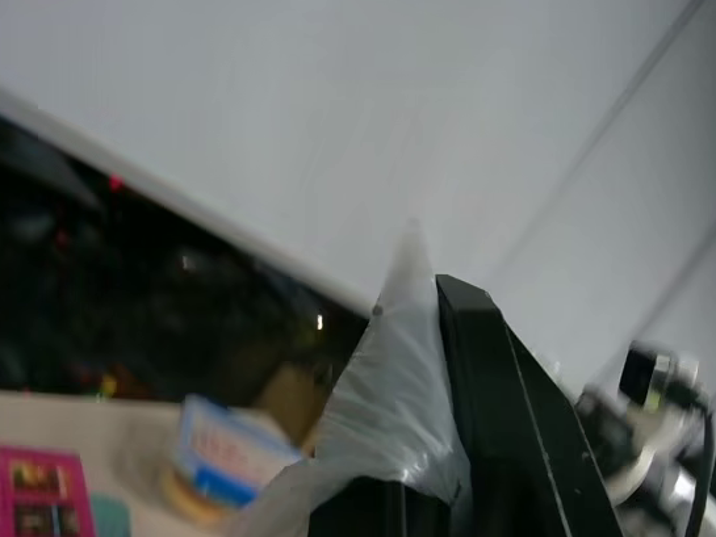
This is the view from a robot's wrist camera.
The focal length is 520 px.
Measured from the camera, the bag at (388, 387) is 6.7 centimetres away.
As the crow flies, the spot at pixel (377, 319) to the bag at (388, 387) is 1.3 centimetres.
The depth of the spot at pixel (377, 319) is 7.8 centimetres.
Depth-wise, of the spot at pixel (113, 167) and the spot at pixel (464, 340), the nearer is the spot at pixel (464, 340).
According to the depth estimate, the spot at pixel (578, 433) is 6.0 centimetres from the camera.
